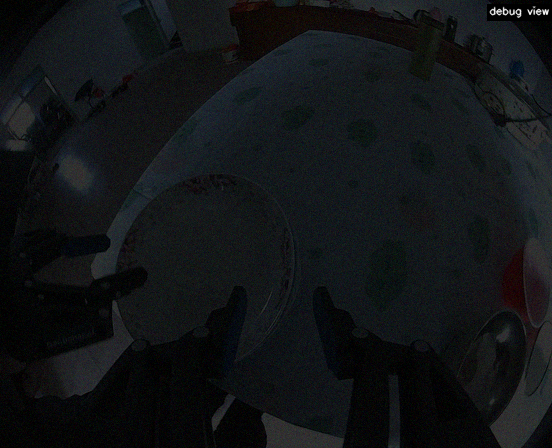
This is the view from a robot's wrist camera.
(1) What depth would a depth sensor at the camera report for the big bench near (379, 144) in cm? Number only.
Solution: 24
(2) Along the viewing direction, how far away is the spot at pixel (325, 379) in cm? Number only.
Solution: 15
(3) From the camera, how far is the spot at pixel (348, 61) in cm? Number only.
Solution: 35
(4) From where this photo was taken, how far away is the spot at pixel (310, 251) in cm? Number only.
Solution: 20
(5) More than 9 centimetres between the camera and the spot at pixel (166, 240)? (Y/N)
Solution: Y
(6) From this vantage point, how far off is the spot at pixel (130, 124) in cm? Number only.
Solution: 188
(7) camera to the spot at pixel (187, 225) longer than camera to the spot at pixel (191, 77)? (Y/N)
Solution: N
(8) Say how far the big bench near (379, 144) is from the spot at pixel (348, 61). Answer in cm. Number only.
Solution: 31
